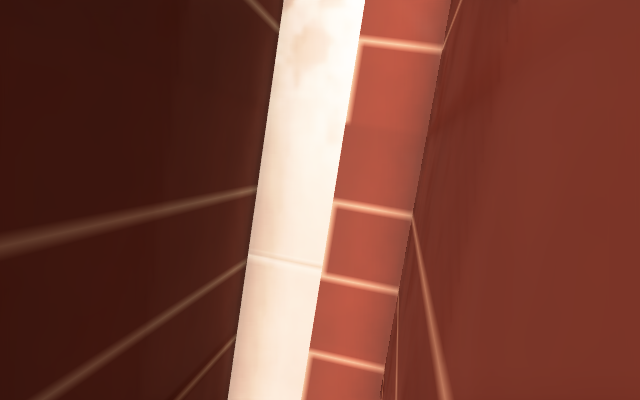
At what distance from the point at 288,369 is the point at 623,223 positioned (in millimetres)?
433

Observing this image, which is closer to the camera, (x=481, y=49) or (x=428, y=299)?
(x=481, y=49)

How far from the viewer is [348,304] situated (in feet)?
1.385

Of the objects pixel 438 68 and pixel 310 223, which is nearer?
pixel 438 68

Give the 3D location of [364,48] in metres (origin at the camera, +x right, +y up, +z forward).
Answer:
(0.038, 0.129, 0.400)

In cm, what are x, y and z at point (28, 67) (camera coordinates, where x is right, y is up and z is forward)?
(-9.4, 4.3, 15.2)

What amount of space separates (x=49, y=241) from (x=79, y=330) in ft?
0.162

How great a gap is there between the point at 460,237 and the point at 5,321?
153mm

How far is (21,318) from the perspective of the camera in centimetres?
16.8

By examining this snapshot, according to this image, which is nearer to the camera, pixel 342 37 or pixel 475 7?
pixel 475 7

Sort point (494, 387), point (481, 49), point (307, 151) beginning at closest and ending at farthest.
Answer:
1. point (494, 387)
2. point (481, 49)
3. point (307, 151)

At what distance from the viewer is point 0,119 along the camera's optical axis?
14.5cm

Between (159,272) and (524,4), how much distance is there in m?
0.233

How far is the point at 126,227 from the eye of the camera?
0.739ft

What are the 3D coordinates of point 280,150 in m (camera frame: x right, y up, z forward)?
(-0.035, 0.044, 0.420)

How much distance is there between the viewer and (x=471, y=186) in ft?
0.374

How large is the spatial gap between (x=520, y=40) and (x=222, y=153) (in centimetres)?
26.4

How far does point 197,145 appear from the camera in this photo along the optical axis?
0.287m

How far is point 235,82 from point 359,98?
11.9cm

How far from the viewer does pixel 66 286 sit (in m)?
0.189

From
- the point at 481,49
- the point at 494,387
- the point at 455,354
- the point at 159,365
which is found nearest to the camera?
the point at 494,387

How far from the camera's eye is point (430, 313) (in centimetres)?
15.2

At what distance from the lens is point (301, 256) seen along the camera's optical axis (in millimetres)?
426
